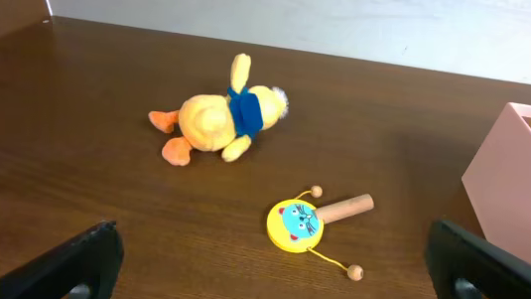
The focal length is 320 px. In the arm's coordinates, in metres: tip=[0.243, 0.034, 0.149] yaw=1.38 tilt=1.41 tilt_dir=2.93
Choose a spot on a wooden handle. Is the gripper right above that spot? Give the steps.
Wooden handle: pixel (331, 213)
Spot straight below the gripper: below the picture
Error right in the picture ≈ 0.065 m
Error up in the picture ≈ 0.134 m
Picture right, in the arm's axes = (cos(yaw), sin(yaw)) = (cos(1.38), sin(1.38)) = (0.190, 0.982)
Picture up, in the arm's axes = (-sin(yaw), cos(yaw)) = (-0.982, 0.190)
Move = error right × picture right + error up × picture up = 0.065 × (0.190, 0.982) + 0.134 × (-0.982, 0.190) = (-0.119, 0.089) m
Target = tip + move = (0.243, 0.034) + (-0.119, 0.089) = (0.124, 0.123) m
Distance to move = √((-0.119)² + 0.089²) = 0.149 m
Lined up (within 0.02 m)? 0.149 ≥ 0.02, so no
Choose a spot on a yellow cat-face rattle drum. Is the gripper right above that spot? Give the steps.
Yellow cat-face rattle drum: pixel (296, 221)
Spot straight below the gripper: below the picture
Error right in the picture ≈ 0.032 m
Error up in the picture ≈ 0.123 m
Picture right, in the arm's axes = (cos(yaw), sin(yaw)) = (cos(1.38), sin(1.38)) = (0.190, 0.982)
Picture up, in the arm's axes = (-sin(yaw), cos(yaw)) = (-0.982, 0.190)
Move = error right × picture right + error up × picture up = 0.032 × (0.190, 0.982) + 0.123 × (-0.982, 0.190) = (-0.115, 0.055) m
Target = tip + move = (0.243, 0.034) + (-0.115, 0.055) = (0.128, 0.089) m
Distance to move = √((-0.115)² + 0.055²) = 0.127 m
Lined up (within 0.02 m)? 0.127 ≥ 0.02, so no
